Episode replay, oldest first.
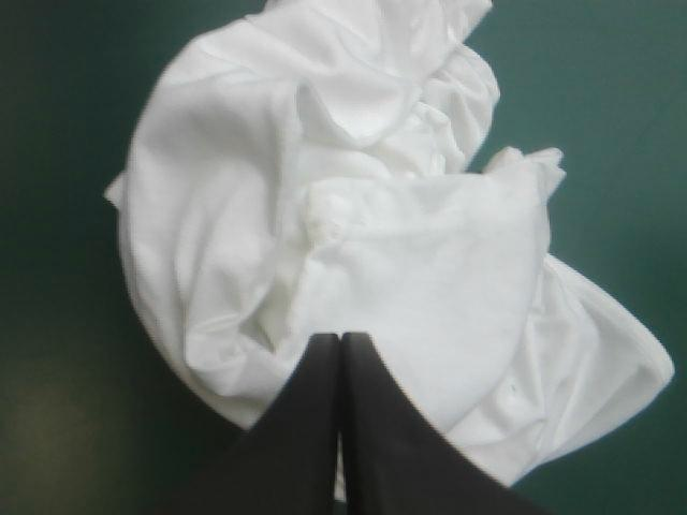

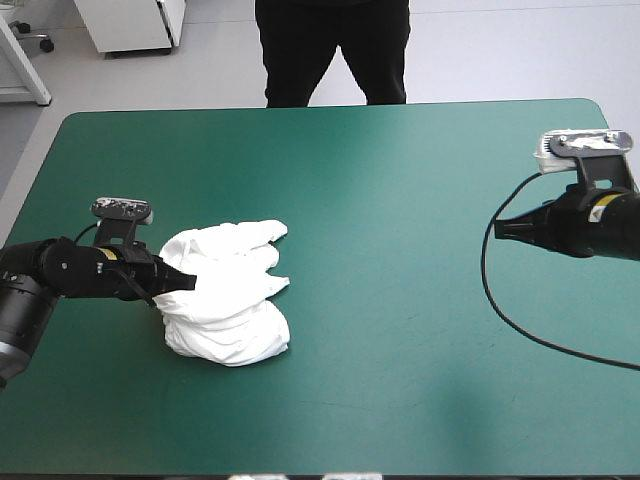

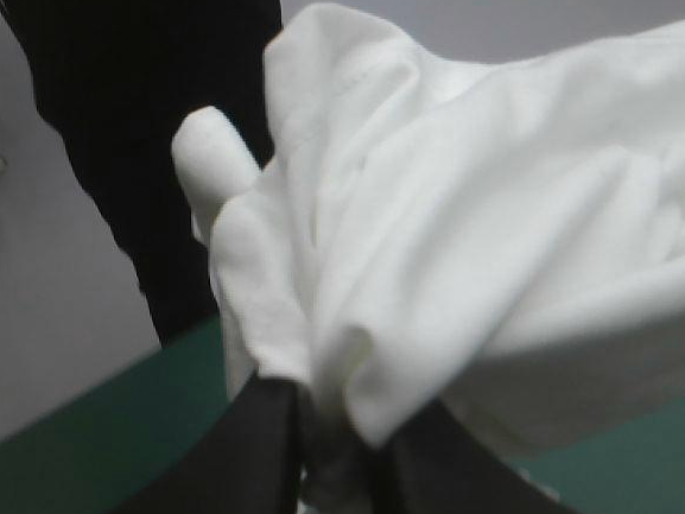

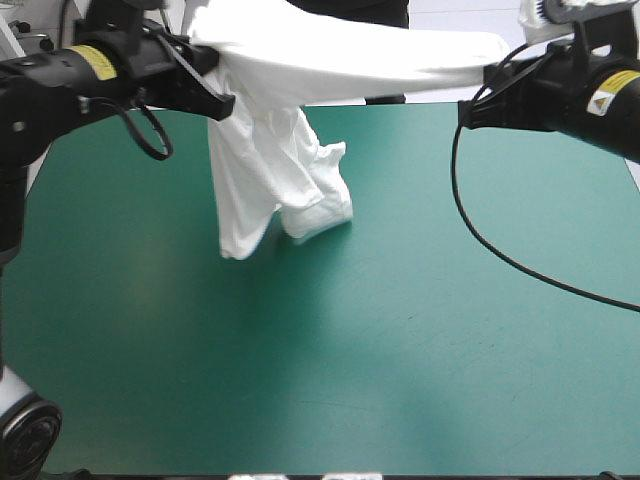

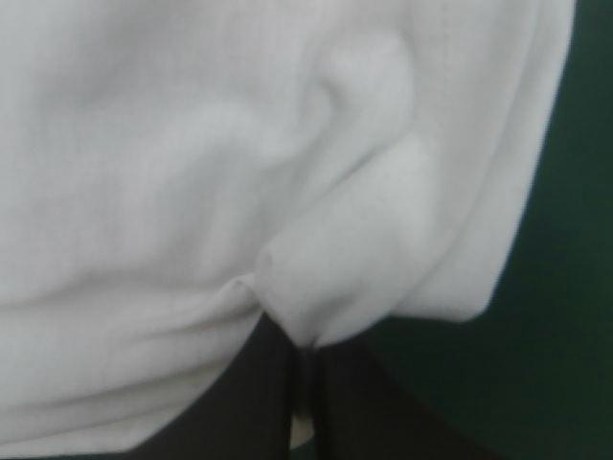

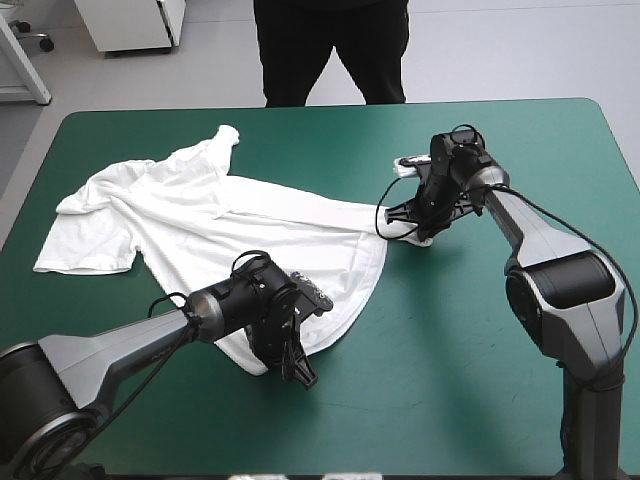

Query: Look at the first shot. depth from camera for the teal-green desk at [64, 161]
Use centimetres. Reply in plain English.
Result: It's roughly 25.2 centimeters from the lens.
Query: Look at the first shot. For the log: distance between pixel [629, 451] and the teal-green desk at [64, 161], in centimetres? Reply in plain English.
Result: The distance is about 31.0 centimeters.
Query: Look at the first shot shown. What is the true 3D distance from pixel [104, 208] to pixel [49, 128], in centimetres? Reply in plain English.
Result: approx 4.6 centimeters
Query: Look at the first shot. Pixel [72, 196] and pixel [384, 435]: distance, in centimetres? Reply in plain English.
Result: I'd say 22.3 centimeters.
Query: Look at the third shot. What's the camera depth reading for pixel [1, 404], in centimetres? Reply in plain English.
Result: About 174.3 centimeters from the camera.
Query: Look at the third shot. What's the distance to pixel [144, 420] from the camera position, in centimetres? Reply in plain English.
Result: Its depth is about 67.4 centimeters.
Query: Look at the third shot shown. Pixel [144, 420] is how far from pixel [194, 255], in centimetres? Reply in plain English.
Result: roughly 47.3 centimeters
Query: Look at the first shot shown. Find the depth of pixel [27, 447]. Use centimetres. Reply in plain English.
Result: Approximately 23.6 centimeters.
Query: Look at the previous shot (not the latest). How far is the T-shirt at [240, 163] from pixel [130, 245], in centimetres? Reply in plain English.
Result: That's roughly 3.1 centimeters.
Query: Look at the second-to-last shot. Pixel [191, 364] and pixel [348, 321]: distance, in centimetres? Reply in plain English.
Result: Best guess: 4.3 centimeters.
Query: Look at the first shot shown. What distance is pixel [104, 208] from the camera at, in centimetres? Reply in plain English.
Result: Somewhere near 25.2 centimeters.
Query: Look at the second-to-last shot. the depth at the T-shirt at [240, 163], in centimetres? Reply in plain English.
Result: Roughly 10.6 centimeters from the viewpoint.
